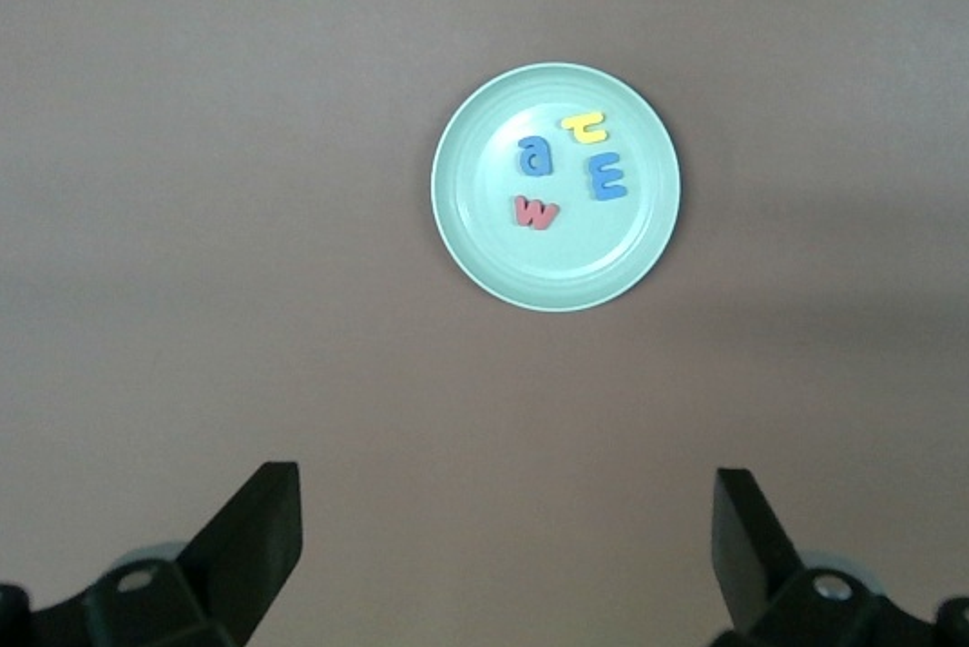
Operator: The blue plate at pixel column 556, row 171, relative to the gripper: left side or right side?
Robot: Right.
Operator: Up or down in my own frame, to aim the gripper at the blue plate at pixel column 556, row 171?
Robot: Up.
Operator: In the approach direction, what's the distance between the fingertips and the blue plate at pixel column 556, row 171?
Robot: Roughly 425 mm.
